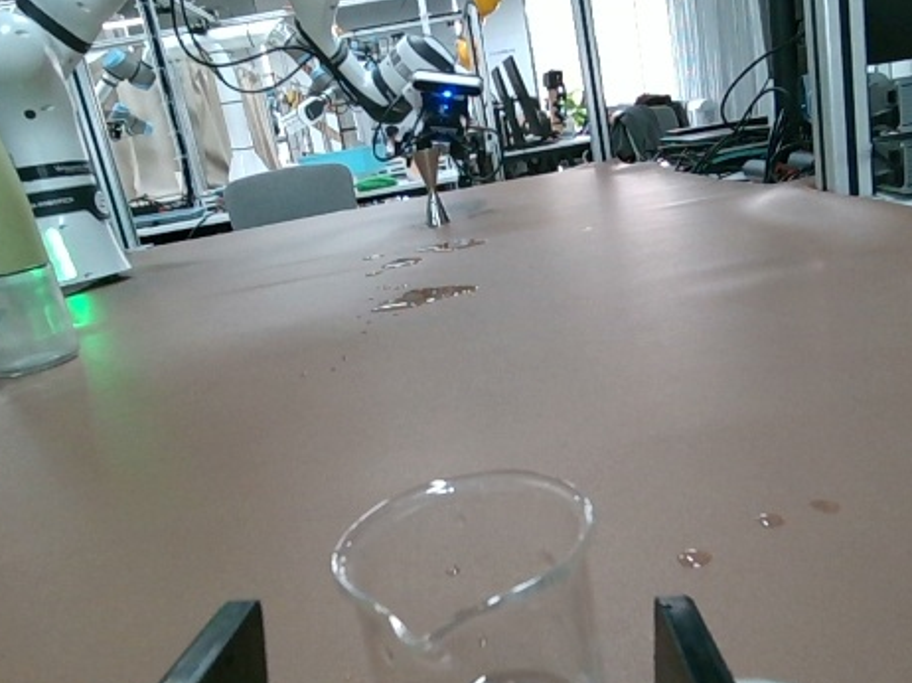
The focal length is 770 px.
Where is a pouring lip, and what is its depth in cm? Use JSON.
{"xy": [449, 484], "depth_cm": 30.1}
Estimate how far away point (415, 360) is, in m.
0.48
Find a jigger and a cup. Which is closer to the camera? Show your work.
Jigger: at (425, 158), depth ≈ 113.1 cm
Cup: at (460, 573), depth ≈ 24.2 cm
Depths: 24.2 < 113.1
Answer: cup
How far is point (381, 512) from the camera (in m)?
0.29
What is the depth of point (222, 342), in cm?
63.1
